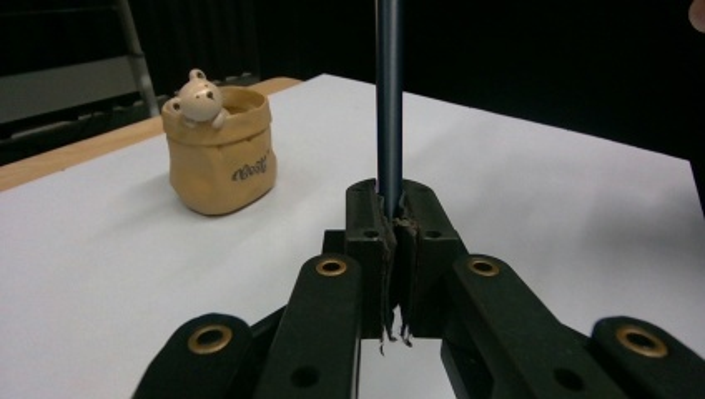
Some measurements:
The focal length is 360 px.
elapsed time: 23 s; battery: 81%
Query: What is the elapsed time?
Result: 23 s
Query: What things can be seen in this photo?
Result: A black gripper, a dark rod, a tan pot with an animal figure, and a white-topped table
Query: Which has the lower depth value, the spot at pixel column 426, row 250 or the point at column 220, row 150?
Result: The spot at pixel column 426, row 250.
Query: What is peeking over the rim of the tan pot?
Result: A small pale animal figure
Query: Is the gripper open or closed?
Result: The gripper is closed around something it is holding.
